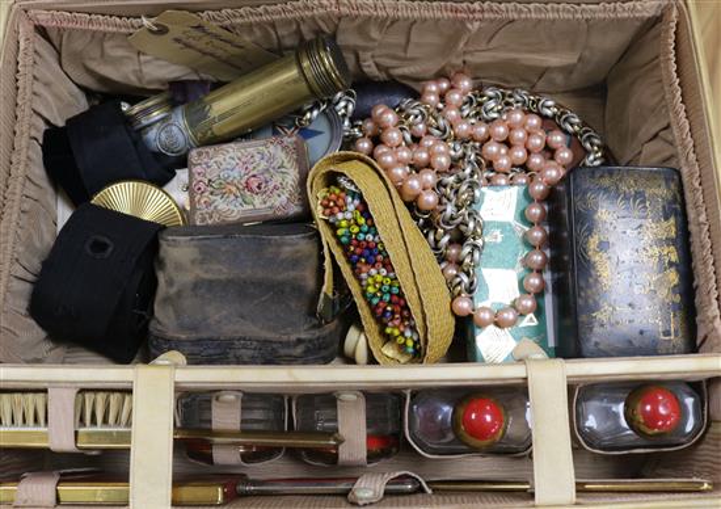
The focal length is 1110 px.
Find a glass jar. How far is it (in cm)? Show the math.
Pixel: (637, 415)
Edge pixels: (576, 417), (701, 413)
Apparent size = √((701 - 576)² + (417 - 413)²) = 125 px
Real size ≈ 6.6 cm
Distance from the camera = focal length · real size / apparent size = 1110 · 6.6 / 125 = 58.6 cm
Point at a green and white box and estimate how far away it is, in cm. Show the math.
Pixel: (506, 278)
Edge pixels: (504, 186), (509, 361)
Apparent size = √((509 - 504)² + (361 - 186)²) = 175 px
Real size ≈ 9.8 cm
Distance from the camera = focal length · real size / apparent size = 1110 · 9.8 / 175 = 62.2 cm
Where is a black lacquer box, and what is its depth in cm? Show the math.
Pixel: (622, 264)
Edge pixels: (614, 167), (628, 356)
Apparent size = √((628 - 614)² + (356 - 167)²) = 190 px
Real size ≈ 10.0 cm
Distance from the camera = focal length · real size / apparent size = 1110 · 10.0 / 190 = 58.4 cm
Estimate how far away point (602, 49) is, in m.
0.638
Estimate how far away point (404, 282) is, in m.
0.593
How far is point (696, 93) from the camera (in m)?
0.589
